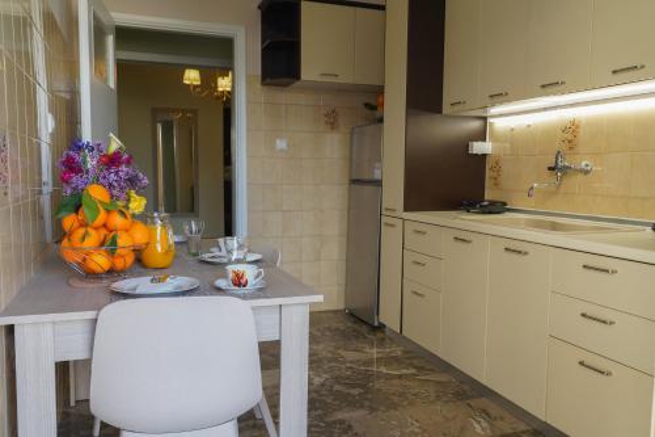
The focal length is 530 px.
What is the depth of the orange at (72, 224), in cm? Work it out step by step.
Opposite edges: (62, 228), (79, 218)
Physical size ~ 5.9 cm
Size in the image = sqrt((79 - 62)**2 + (228 - 218)**2) = 20 px
Depth = focal length * physical size / size in the image = 530 * 5.9 / 20 = 156.3 cm
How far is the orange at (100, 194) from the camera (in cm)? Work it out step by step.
Opposite edges: (88, 185), (110, 201)
Physical size ~ 8.2 cm
Size in the image = sqrt((110 - 88)**2 + (201 - 185)**2) = 27 px
Depth = focal length * physical size / size in the image = 530 * 8.2 / 27 = 161.0 cm
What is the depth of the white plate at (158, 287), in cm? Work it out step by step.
Opposite edges: (109, 287), (199, 284)
Physical size ~ 24.9 cm
Size in the image = sqrt((199 - 109)**2 + (287 - 284)**2) = 90 px
Depth = focal length * physical size / size in the image = 530 * 24.9 / 90 = 146.6 cm
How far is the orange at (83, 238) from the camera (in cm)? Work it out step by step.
Opposite edges: (68, 237), (102, 237)
Physical size ~ 9.7 cm
Size in the image = 102 - 68 = 34 px
Depth = focal length * physical size / size in the image = 530 * 9.7 / 34 = 151.2 cm
